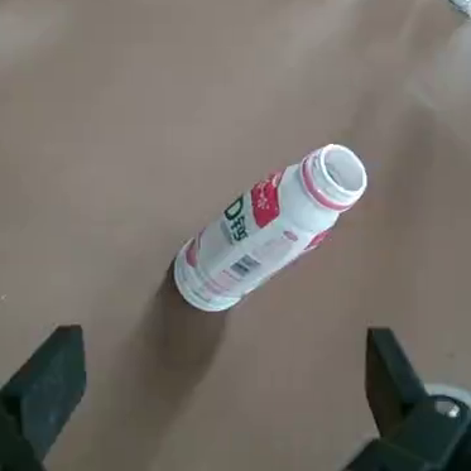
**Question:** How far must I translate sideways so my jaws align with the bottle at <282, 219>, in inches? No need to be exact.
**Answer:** 1 in right

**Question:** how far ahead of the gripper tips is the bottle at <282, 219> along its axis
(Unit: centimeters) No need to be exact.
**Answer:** roughly 15 cm

